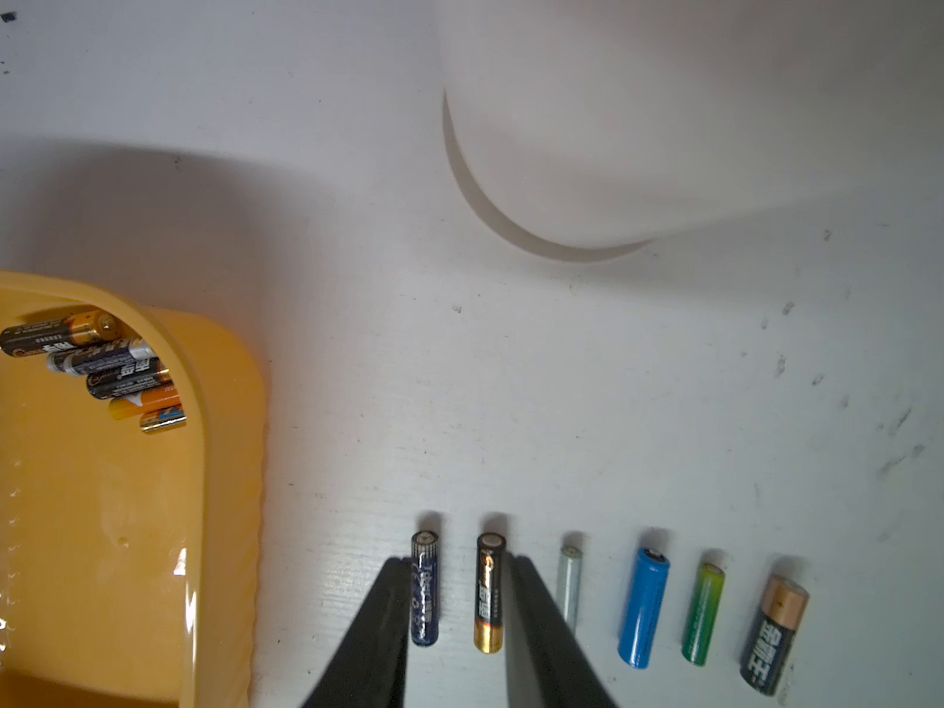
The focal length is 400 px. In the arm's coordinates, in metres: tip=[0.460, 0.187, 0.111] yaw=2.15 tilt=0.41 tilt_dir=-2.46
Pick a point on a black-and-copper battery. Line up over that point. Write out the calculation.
Black-and-copper battery: pixel (776, 625)
Where the gripper would land: (461, 452)
Gap right in the image ≈ 0.145 m
Gap up in the image ≈ -0.070 m
Image right, in the arm's axes = (cos(yaw), sin(yaw)) = (cos(2.15), sin(2.15)) = (-0.547, 0.837)
Image up, in the arm's axes = (-sin(yaw), cos(yaw)) = (-0.837, -0.547)
Move = gap right · image right + gap up · image up = 0.145 · (-0.547, 0.837) + (-0.070) · (-0.837, -0.547) = (-0.021, 0.160) m
Goal = tip + move = (0.460, 0.187) + (-0.021, 0.160) = (0.439, 0.347) m
Distance to move = √((-0.021)² + 0.160²) = 0.161 m
Lined up already (within 0.02 m)? 0.161 ≥ 0.02, so no
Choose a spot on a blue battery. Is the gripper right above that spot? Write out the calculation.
Blue battery: pixel (649, 579)
Where the gripper would land: (461, 452)
Gap right in the image ≈ 0.087 m
Gap up in the image ≈ -0.050 m
Image right, in the arm's axes = (cos(yaw), sin(yaw)) = (cos(2.15), sin(2.15)) = (-0.547, 0.837)
Image up, in the arm's axes = (-sin(yaw), cos(yaw)) = (-0.837, -0.547)
Move = gap right · image right + gap up · image up = 0.087 · (-0.547, 0.837) + (-0.050) · (-0.837, -0.547) = (-0.006, 0.100) m
Goal = tip + move = (0.460, 0.187) + (-0.006, 0.100) = (0.454, 0.287) m
Distance to move = √((-0.006)² + 0.100²) = 0.100 m
Lined up (within 0.02 m)? 0.100 ≥ 0.02, so no
